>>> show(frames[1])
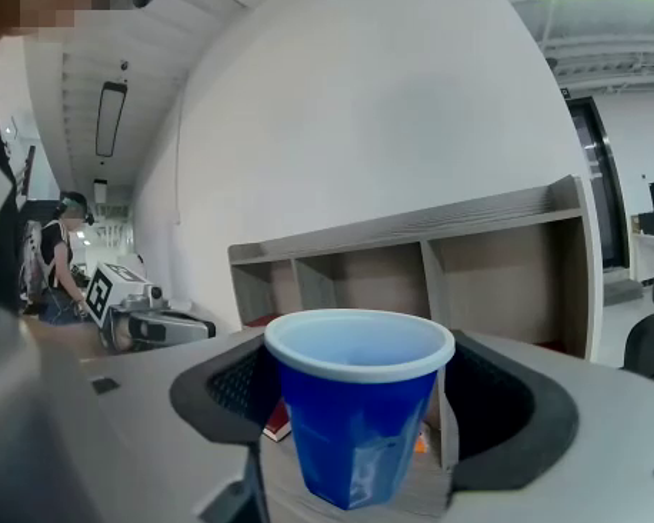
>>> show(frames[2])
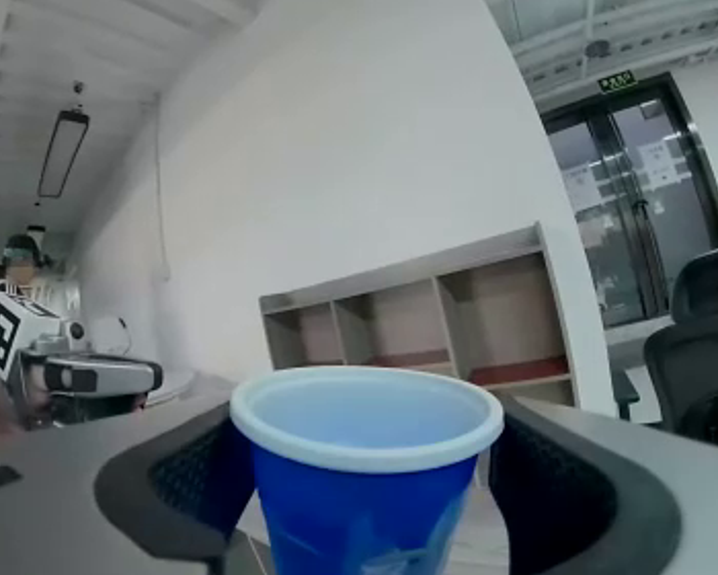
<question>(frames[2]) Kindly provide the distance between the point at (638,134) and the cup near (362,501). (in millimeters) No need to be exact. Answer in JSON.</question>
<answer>{"value_mm": 3994}</answer>
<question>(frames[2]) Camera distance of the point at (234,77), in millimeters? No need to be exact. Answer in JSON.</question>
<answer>{"value_mm": 1284}</answer>
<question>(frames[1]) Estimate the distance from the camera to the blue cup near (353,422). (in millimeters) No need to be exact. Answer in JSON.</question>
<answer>{"value_mm": 63}</answer>
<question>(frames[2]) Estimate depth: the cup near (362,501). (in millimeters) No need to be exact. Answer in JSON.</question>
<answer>{"value_mm": 60}</answer>
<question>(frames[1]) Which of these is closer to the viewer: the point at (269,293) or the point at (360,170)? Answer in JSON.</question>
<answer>{"value": "point at (360,170)"}</answer>
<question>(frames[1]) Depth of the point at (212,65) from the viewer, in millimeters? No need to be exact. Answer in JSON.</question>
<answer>{"value_mm": 1060}</answer>
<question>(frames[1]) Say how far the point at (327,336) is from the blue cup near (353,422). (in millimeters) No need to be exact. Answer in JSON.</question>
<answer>{"value_mm": 40}</answer>
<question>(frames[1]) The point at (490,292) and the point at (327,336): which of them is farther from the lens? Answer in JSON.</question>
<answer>{"value": "point at (490,292)"}</answer>
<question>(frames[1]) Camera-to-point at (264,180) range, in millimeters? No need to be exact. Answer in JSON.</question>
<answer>{"value_mm": 758}</answer>
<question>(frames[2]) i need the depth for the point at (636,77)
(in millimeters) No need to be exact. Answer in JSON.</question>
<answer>{"value_mm": 1750}</answer>
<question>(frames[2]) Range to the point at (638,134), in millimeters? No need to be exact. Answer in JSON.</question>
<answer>{"value_mm": 2263}</answer>
